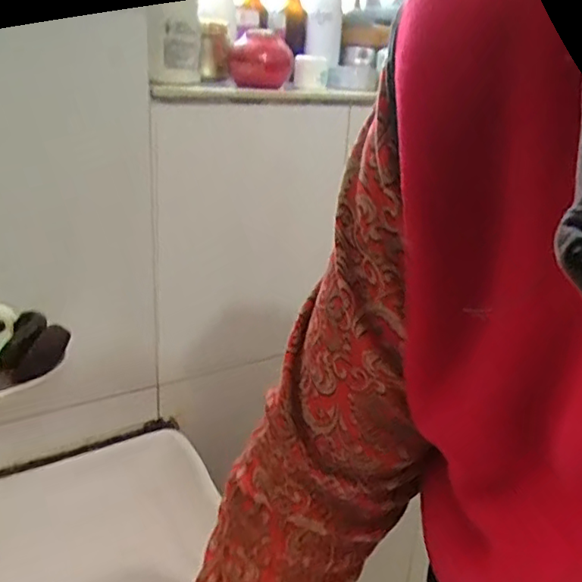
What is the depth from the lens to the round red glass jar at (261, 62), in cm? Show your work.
Opposite edges: (228, 59), (293, 59)
Actual size across the view ≈ 8.4 cm
Apparent size = 293 − 228 = 65 px
Focal length ≈ 590 px
Distance from the camera = focal length × actual size ÷ apparent size = 590 × 8.4 ÷ 65 = 76.2 cm
